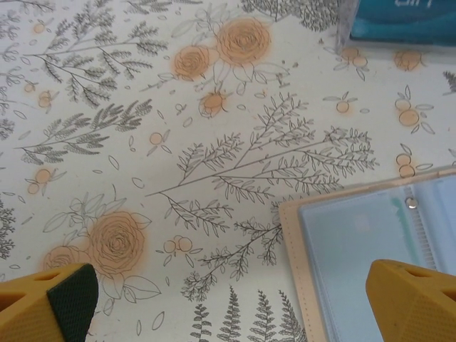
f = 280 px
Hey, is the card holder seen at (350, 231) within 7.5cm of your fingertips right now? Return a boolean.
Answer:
False
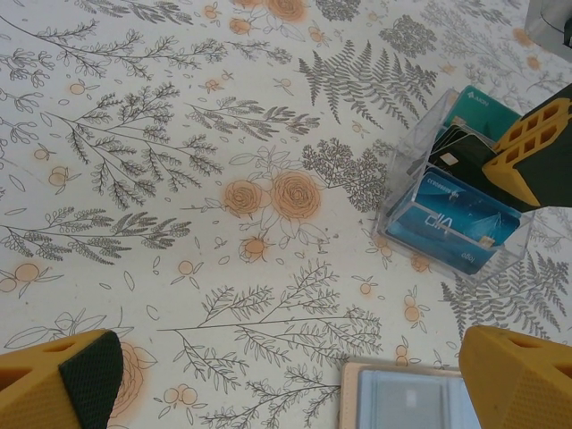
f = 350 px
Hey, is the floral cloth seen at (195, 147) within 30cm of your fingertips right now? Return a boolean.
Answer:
True
